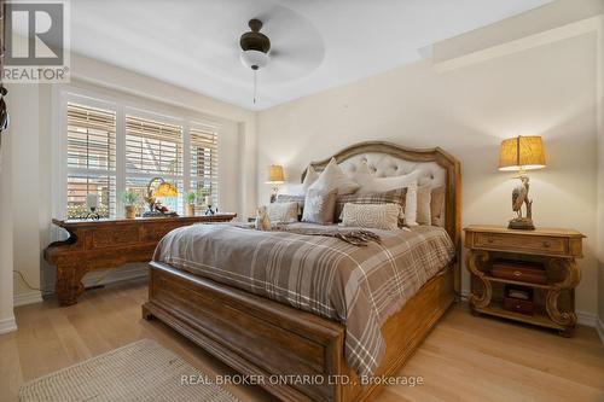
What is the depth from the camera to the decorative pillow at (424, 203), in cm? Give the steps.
Edges: (424, 186), (424, 225)
Actual span across the line of sight: about 38.1 cm
Span in the image = 225 - 186 = 39 px
Focal length: about 270 px
Depth = focal length * actual span / span in the image = 270 * 38.1 / 39 = 263.8 cm
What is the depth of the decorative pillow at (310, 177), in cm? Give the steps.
Edges: (312, 165), (303, 194)
Actual span across the line of sight: about 41.5 cm
Span in the image = sqrt((312 - 303)^2 + (194 - 165)^2) = 30 px
Depth = focal length * actual span / span in the image = 270 * 41.5 / 30 = 373.5 cm
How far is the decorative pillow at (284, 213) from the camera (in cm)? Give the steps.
Edges: (267, 212), (299, 212)
Actual span across the line of sight: about 36.8 cm
Span in the image = 299 - 267 = 32 px
Depth = focal length * actual span / span in the image = 270 * 36.8 / 32 = 310.5 cm
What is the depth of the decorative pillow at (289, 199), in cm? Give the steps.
Edges: (274, 201), (304, 201)
Actual span across the line of sight: about 37.1 cm
Span in the image = 304 - 274 = 30 px
Depth = focal length * actual span / span in the image = 270 * 37.1 / 30 = 333.9 cm
